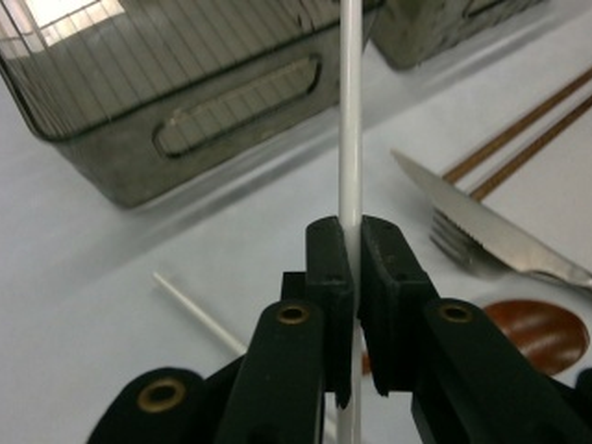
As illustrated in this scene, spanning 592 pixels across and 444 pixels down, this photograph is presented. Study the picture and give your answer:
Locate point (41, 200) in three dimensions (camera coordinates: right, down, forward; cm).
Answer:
(-13.3, -1.1, 21.5)

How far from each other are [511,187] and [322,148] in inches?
4.60

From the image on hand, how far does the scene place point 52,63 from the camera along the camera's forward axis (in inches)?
9.35

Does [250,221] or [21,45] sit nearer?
[250,221]

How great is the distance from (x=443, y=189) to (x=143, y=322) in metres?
0.168

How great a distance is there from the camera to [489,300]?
0.706 ft

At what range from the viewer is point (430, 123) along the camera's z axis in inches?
9.62

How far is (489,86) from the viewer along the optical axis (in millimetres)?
256

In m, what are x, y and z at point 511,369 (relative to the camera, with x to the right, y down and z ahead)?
(0.029, 0.020, 0.052)

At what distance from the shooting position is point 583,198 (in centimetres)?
23.7

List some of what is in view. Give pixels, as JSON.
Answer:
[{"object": "white chopstick", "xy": [350, 139]}]

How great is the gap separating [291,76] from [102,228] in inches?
4.88

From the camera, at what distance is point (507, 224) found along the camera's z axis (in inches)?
8.32

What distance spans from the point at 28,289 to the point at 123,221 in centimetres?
5.4

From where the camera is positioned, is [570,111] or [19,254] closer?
[19,254]

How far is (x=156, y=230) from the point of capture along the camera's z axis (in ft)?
0.702

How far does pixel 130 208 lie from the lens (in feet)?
0.693

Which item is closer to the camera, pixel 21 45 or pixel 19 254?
pixel 19 254
